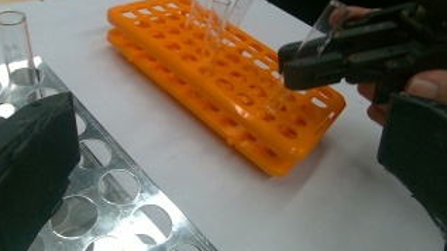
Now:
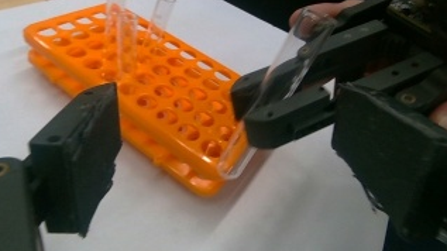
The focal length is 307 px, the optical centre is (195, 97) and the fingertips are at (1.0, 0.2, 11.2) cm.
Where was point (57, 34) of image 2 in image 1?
[137, 17]
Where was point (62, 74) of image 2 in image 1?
[142, 53]
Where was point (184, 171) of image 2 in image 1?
[258, 150]
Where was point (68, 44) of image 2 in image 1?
[148, 27]
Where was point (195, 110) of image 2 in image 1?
[268, 96]
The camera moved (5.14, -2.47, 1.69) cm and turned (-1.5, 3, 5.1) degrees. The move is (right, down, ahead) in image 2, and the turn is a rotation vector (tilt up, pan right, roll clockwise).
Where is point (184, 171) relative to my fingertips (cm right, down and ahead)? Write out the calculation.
Match in image 1: (258, 150)
Lens distortion: small
Corrected for the turn = (258, 150) rotated by (1.5, -3, -5.1) degrees = (245, 136)
Shift in x = 245 - 184 = 61 px
Pixels from centre = 245 - 195 = 50 px
Depth = (focal length * move right - pixels from centre * move ahead) / shift = (307 * 5.14 - 50 * 1.69) / 61 = (1577.98 - 84.5) / 61 = 1493.48 / 61 = 24.5 cm
Right of the camera = (x - centre x) * depth / focal length = (184 - 195) * 24.5 / 307 = -0.9 cm
Down from the camera = (y - centre y) * depth / focal length = (171 - 97) * 24.5 / 307 = 5.9 cm
From the fingertips = (right, down, depth) - fingertips = (-0.9, 5.9, 24.5) - (1.0, 0.2, 11.2) = (-1.9, 5.7, 13.3) cm
Between the fingers? no
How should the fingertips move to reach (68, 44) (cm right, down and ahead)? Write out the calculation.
Match in image 1: (148, 27)
Lens distortion: small
Corrected for the turn = (148, 27) rotated by (1.5, -3, -5.1) degrees = (125, 23)
Shift in x = 125 - 68 = 57 px
Pixels from centre = 125 - 195 = -70 px
Depth = (focal length * move right - pixels from centre * move ahead) / shift = (307 * 5.14 - (-70) * 1.69) / 57 = (1577.98 - (-118.3)) / 57 = 1696.28 / 57 = 29.8 cm
Right of the camera = (x - centre x) * depth / focal length = (68 - 195) * 29.8 / 307 = -12.3 cm
Down from the camera = (y - centre y) * depth / focal length = (44 - 97) * 29.8 / 307 = -5.1 cm
From the fingertips = (right, down, depth) - fingertips = (-12.3, -5.1, 29.8) - (1.0, 0.2, 11.2) = (-13.3, -5.3, 18.6) cm
Between the fingers? no
